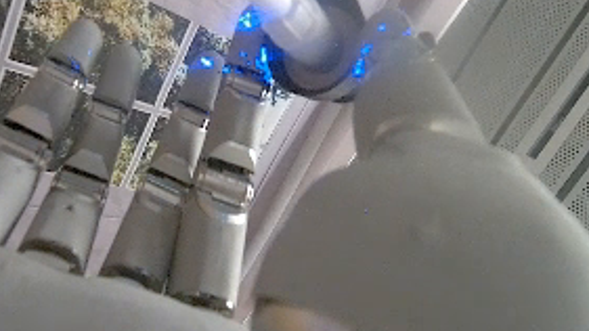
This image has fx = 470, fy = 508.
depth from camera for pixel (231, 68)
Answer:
~0.144 m
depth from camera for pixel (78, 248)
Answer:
~0.105 m
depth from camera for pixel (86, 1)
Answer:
~0.471 m
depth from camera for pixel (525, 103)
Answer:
~1.338 m
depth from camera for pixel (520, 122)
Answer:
~1.333 m
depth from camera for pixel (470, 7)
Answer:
~1.476 m
